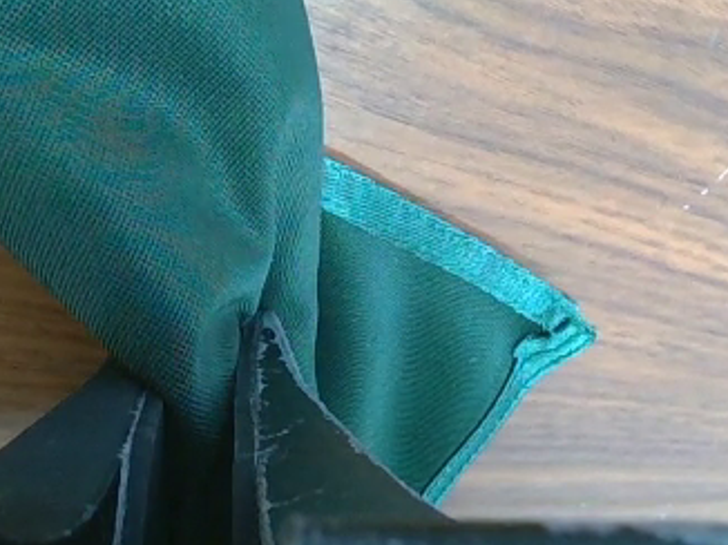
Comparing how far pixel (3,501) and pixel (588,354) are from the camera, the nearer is pixel (3,501).
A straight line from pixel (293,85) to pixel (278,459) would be 6.2 cm long.
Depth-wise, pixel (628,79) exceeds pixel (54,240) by 6.0 cm.
